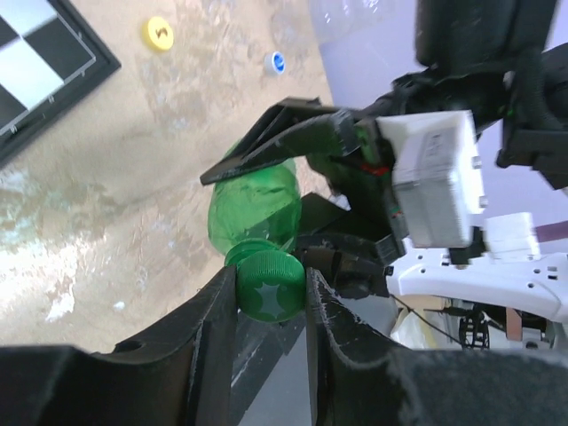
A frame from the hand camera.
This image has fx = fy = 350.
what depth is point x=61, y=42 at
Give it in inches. 10.2 inches
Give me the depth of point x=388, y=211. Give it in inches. 7.9 inches
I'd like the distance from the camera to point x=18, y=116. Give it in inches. 9.2 inches
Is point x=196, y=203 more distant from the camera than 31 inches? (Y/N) N
